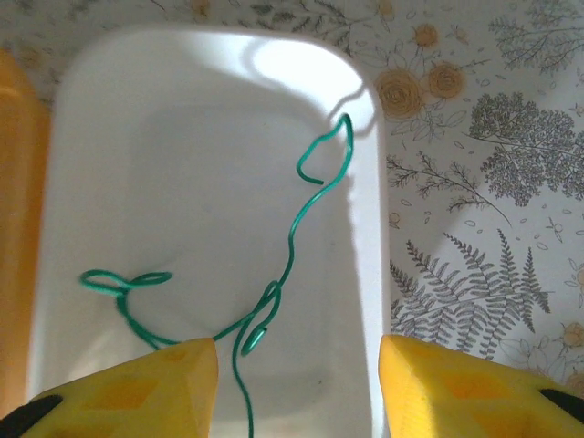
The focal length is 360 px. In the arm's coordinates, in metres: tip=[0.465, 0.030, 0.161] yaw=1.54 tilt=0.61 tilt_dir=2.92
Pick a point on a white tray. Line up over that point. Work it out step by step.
White tray: pixel (185, 125)
Going straight down, the gripper lands at: (268, 309)
Gap right in the picture ≈ -0.055 m
Gap up in the picture ≈ 0.121 m
Picture right, in the arm's axes = (cos(yaw), sin(yaw)) = (cos(1.54), sin(1.54)) = (0.031, 1.000)
Picture up, in the arm's axes = (-sin(yaw), cos(yaw)) = (-1.000, 0.031)
Move = gap right × picture right + gap up × picture up = -0.055 × (0.031, 1.000) + 0.121 × (-1.000, 0.031) = (-0.123, -0.051) m
New position = tip + move = (0.465, 0.030) + (-0.123, -0.051) = (0.342, -0.021) m
Length of the move = √((-0.123)² + (-0.051)²) = 0.133 m
Lined up before moving (within 0.02 m)? 0.133 ≥ 0.02, so no
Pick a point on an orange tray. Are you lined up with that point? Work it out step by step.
Orange tray: pixel (25, 122)
Going straight down, the gripper lands at: (268, 309)
Gap right in the picture ≈ -0.117 m
Gap up in the picture ≈ 0.092 m
Picture right, in the arm's axes = (cos(yaw), sin(yaw)) = (cos(1.54), sin(1.54)) = (0.031, 1.000)
Picture up, in the arm's axes = (-sin(yaw), cos(yaw)) = (-1.000, 0.031)
Move = gap right × picture right + gap up × picture up = -0.117 × (0.031, 1.000) + 0.092 × (-1.000, 0.031) = (-0.096, -0.114) m
New position = tip + move = (0.465, 0.030) + (-0.096, -0.114) = (0.369, -0.084) m
Length of the move = √((-0.096)² + (-0.114)²) = 0.149 m
Lined up (within 0.02 m)? 0.149 ≥ 0.02, so no
